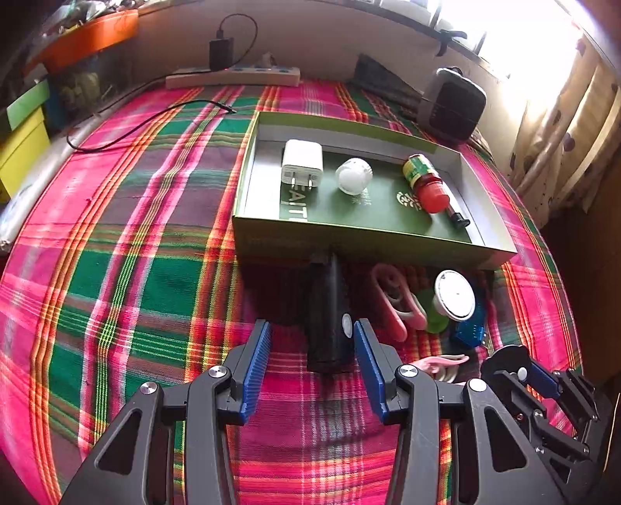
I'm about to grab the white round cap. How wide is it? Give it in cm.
2.7 cm
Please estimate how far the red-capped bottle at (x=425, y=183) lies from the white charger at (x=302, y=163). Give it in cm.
11.2 cm
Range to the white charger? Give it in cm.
17.4 cm
